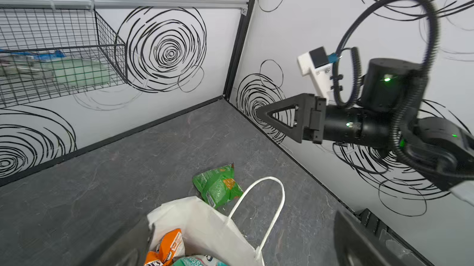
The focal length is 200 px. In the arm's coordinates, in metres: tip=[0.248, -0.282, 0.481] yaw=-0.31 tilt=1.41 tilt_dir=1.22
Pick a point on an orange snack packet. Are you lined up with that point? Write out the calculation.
Orange snack packet: pixel (164, 252)
Where the gripper would land if lowered vertically: below the image
Gap right in the image ≈ -0.057 m
Gap up in the image ≈ 0.106 m
Image right, in the arm's axes = (cos(yaw), sin(yaw)) = (cos(-0.31), sin(-0.31)) = (0.952, -0.305)
Image up, in the arm's axes = (-sin(yaw), cos(yaw)) = (0.305, 0.952)
Move = gap right * image right + gap up * image up = -0.057 * (0.952, -0.305) + 0.106 * (0.305, 0.952) = (-0.022, 0.118) m
Goal = tip + move = (0.248, -0.282) + (-0.022, 0.118) = (0.226, -0.164) m
Distance to move = sqrt((-0.022)^2 + 0.118^2) = 0.120 m
Lined up (within 0.02 m)? 0.120 >= 0.02, so no
